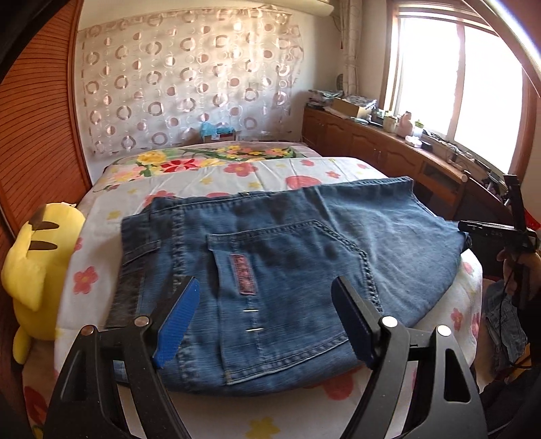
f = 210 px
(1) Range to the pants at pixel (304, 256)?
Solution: ~20.5 centimeters
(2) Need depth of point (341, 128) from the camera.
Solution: ~160.6 centimeters
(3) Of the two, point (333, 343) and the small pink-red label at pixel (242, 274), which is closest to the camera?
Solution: Point (333, 343)
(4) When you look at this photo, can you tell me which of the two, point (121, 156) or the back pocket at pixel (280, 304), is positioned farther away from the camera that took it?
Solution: Point (121, 156)
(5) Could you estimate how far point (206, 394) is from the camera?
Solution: ~10.4 centimeters
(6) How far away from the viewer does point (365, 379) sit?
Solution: ~12.5 centimeters
